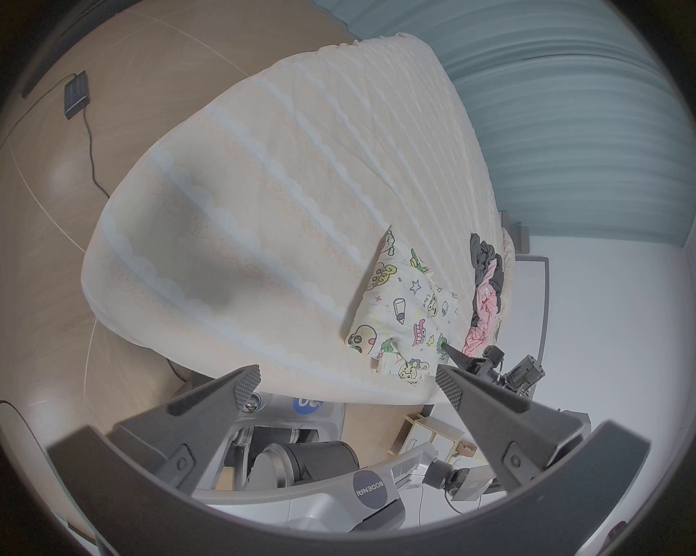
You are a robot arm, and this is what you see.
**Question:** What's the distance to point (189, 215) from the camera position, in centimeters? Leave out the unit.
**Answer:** 12.6

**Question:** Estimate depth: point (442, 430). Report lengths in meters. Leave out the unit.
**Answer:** 1.096

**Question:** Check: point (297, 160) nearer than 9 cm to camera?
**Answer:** Nope.

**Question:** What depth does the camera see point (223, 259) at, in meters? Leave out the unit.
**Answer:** 0.149

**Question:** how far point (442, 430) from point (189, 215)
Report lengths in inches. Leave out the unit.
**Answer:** 70.4

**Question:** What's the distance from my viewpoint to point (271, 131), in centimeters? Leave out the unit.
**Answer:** 16.6

